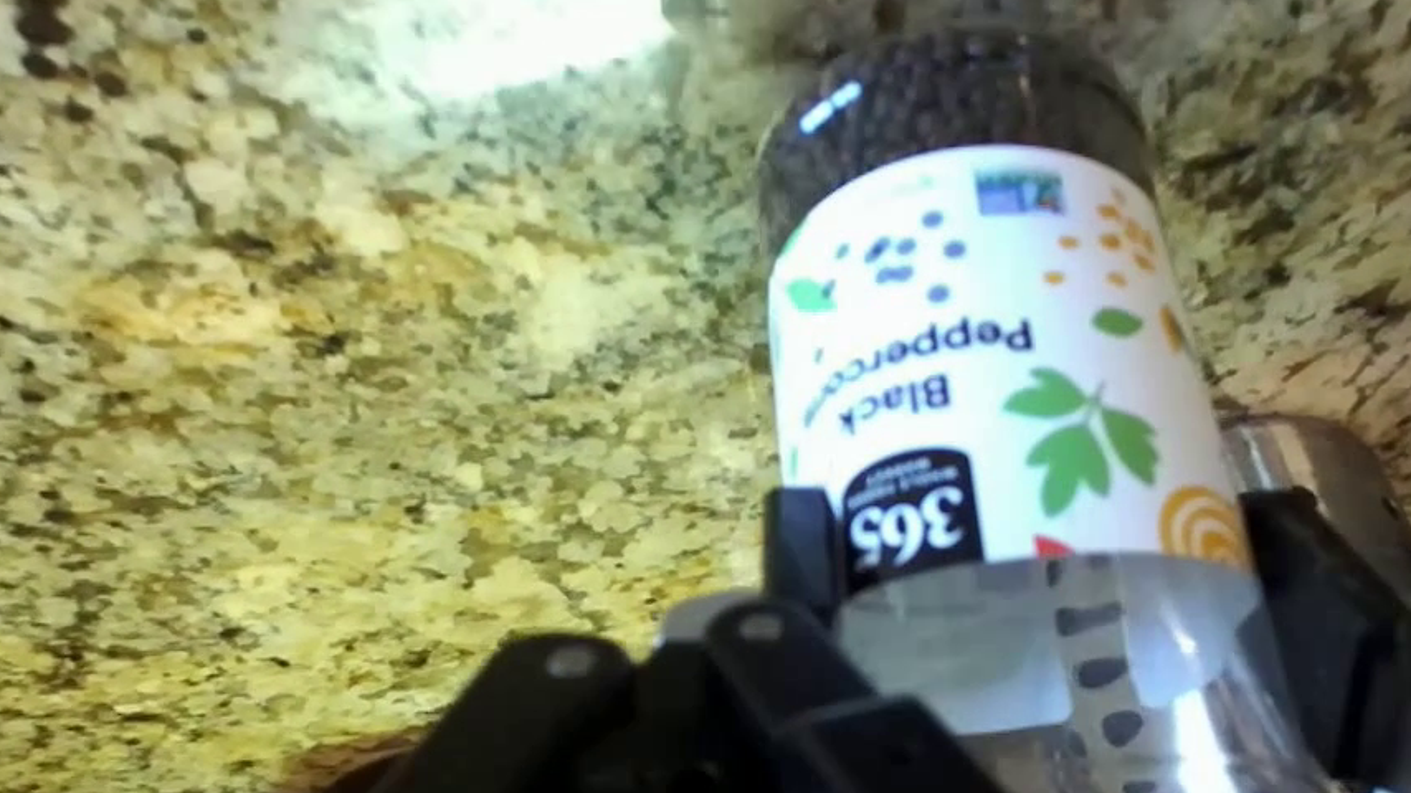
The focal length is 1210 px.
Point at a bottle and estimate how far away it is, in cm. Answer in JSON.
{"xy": [998, 432], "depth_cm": 14.5}
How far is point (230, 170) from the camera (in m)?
0.219
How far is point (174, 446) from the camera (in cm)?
28.3
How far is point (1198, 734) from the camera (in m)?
0.134
